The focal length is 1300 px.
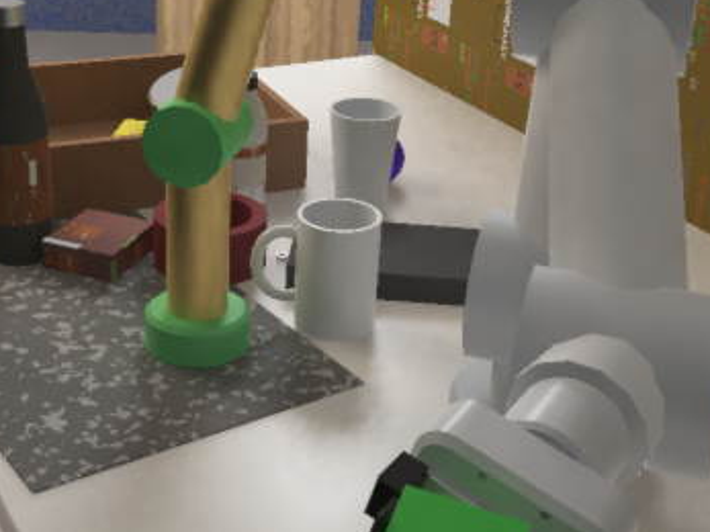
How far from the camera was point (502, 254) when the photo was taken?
0.864 metres

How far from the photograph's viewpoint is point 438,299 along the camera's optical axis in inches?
44.32

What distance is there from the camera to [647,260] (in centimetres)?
73.7

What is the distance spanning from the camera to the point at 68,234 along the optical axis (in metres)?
1.147

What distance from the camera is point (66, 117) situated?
146.1cm

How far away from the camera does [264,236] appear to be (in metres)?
1.045

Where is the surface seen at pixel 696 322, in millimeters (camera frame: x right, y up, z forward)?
(183, -30, 705)

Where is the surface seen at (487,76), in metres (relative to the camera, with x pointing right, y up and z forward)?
(0.161, 0.229, 1.575)

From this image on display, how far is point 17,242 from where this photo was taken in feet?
3.718

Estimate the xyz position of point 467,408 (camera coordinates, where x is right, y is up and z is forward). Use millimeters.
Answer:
(55, -70, 642)

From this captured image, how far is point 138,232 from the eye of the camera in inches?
45.63

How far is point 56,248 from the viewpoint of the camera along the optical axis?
113.0cm
